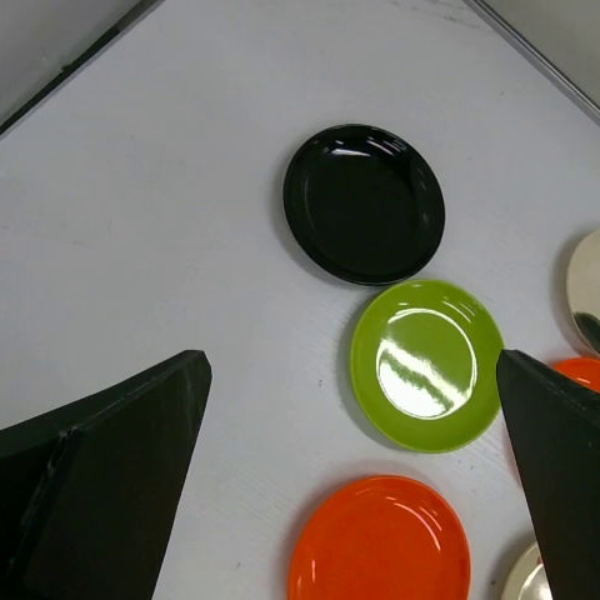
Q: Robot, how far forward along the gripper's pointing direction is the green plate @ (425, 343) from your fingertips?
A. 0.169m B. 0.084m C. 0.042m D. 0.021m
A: A
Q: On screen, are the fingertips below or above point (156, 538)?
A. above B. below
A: A
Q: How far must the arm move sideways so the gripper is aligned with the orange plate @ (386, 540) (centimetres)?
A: 2.0cm right
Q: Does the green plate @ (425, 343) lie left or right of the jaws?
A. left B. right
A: B
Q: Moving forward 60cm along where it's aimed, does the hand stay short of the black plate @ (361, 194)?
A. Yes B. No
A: B
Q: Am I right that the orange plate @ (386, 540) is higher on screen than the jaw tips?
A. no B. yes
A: A
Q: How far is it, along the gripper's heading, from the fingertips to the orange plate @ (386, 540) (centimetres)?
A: 2.0cm
